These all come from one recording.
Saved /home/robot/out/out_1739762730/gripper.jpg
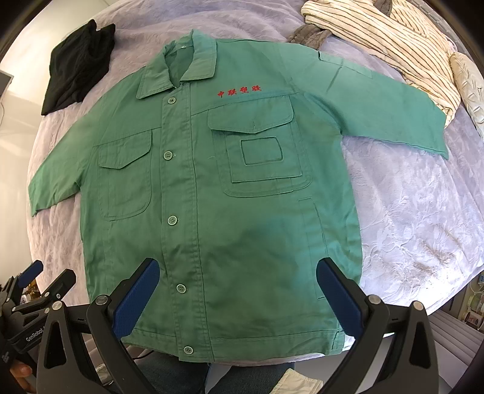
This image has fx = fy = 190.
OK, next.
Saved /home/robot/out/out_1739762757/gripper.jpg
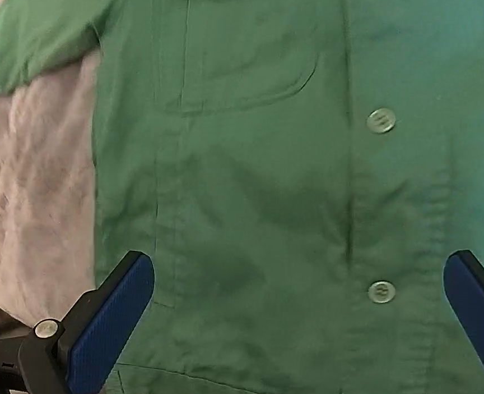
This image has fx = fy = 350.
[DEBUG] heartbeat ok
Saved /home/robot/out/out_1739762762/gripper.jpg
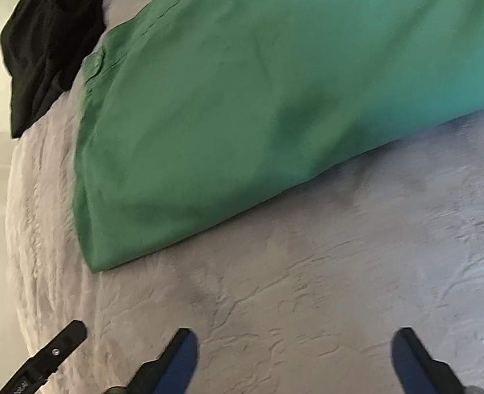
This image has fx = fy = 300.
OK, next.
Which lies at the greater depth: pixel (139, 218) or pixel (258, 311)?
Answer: The more distant is pixel (139, 218).
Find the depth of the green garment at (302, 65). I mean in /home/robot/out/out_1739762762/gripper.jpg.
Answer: Looks like 16.1 cm.
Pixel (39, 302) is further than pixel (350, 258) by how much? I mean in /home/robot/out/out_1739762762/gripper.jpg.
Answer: It's 28.0 cm farther away.
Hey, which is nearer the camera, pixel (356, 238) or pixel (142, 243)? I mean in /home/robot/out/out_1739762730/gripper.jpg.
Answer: Should be pixel (356, 238).
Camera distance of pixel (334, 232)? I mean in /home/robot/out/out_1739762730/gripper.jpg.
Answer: Roughly 22.4 cm from the viewpoint.
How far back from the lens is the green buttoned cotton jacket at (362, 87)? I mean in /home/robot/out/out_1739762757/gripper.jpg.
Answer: It's about 18.5 cm away.
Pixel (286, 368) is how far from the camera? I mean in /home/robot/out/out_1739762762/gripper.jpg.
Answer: Depth: 16.4 cm.
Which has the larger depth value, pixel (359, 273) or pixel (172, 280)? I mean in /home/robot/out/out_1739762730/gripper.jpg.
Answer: Pixel (172, 280) is further away.
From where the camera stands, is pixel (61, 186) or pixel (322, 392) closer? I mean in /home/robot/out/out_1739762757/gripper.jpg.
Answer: Pixel (322, 392) is nearer.
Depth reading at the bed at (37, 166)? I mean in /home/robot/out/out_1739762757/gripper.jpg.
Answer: It's about 34.1 cm away.
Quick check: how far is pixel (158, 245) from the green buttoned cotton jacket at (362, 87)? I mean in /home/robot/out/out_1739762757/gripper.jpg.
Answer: ~18.6 cm
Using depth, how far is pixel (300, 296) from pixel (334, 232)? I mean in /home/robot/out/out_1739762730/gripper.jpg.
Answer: About 9.8 cm, straight-line.
